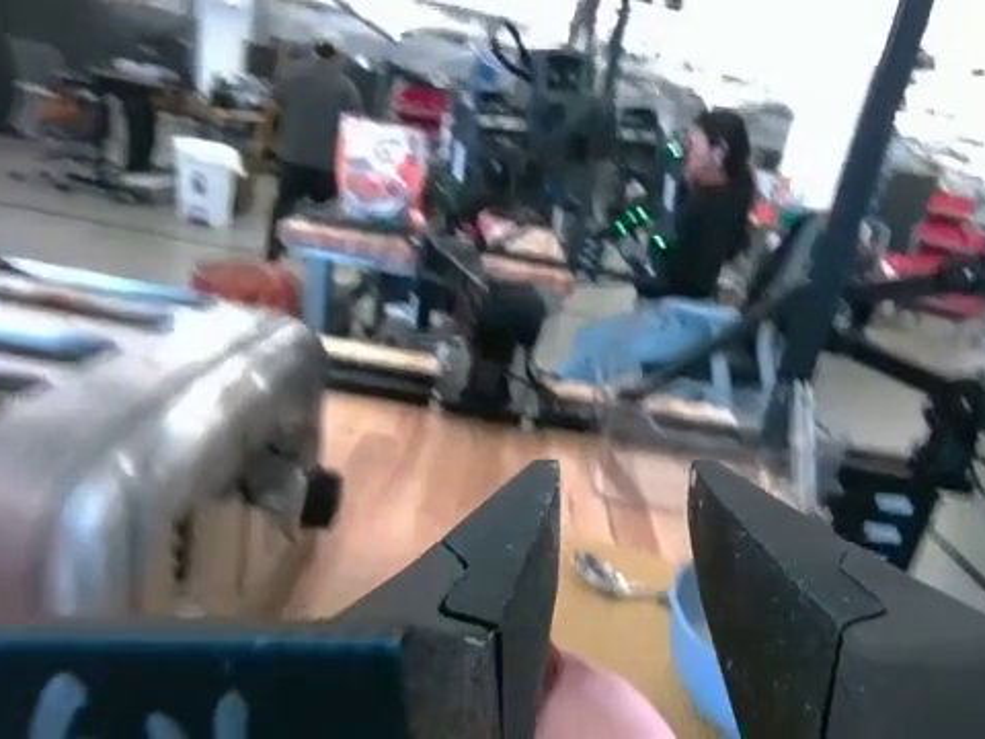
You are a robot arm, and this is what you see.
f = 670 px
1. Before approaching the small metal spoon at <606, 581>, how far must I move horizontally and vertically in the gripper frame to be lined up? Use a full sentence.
Aligning the claw with the small metal spoon at <606, 581> in the gripper frame takes 1.5 cm to the right and 27.9 cm down.
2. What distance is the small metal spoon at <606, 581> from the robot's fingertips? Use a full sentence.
Measured from the fingertips, the small metal spoon at <606, 581> is 44.4 cm away.
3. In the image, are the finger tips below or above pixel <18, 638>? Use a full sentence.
The finger tips appear above pixel <18, 638> in the image.
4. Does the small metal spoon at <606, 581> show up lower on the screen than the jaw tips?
Yes.
